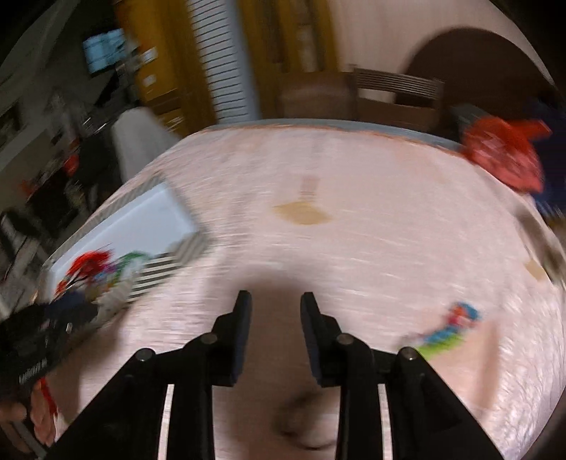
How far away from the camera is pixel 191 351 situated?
0.069 meters

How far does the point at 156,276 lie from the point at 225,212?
13.1 cm

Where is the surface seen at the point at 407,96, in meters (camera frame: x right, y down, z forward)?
(0.609, -0.660, 0.672)

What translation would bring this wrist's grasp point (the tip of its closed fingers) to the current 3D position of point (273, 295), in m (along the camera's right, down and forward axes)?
(-0.001, 0.013, 0.069)

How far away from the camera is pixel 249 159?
40.3 cm

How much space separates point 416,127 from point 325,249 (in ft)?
2.719

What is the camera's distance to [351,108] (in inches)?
30.10

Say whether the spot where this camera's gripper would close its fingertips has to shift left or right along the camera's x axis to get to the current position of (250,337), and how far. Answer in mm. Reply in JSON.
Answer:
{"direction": "left", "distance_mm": 20}

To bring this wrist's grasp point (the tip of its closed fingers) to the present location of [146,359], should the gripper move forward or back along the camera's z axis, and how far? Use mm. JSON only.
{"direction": "back", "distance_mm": 67}

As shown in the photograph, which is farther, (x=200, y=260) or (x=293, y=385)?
(x=200, y=260)

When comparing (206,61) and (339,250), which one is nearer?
(339,250)

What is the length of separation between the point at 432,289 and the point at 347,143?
34.2cm

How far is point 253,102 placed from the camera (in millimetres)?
1038

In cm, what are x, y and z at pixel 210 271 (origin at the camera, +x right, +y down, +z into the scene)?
(-6.9, 3.2, 23.0)

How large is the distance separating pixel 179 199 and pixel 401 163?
0.399m

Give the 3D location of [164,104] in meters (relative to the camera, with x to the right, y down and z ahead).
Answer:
(-0.655, -0.826, 0.992)

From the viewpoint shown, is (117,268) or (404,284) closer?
(404,284)

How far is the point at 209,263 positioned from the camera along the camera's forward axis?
0.237 metres

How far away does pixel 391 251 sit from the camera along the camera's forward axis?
0.208m

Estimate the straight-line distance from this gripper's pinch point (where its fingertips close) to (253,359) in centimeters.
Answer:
6.9

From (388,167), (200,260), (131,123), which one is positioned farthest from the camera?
(131,123)

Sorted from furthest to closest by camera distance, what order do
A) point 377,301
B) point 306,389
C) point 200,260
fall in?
1. point 200,260
2. point 377,301
3. point 306,389

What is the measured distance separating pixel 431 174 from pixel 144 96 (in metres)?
1.523

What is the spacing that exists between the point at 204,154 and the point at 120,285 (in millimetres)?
383

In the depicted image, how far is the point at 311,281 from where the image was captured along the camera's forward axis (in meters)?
0.202

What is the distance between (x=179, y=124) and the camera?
107.1cm

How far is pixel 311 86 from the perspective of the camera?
2.567 feet
